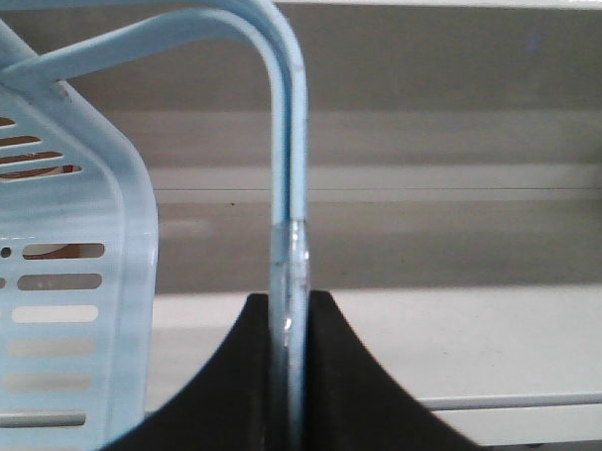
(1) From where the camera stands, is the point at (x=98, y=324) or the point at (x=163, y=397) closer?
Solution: the point at (x=98, y=324)
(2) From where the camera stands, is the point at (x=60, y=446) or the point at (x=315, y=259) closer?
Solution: the point at (x=60, y=446)
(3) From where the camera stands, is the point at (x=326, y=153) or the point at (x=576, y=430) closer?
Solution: the point at (x=576, y=430)
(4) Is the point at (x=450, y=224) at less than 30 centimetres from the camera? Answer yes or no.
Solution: no
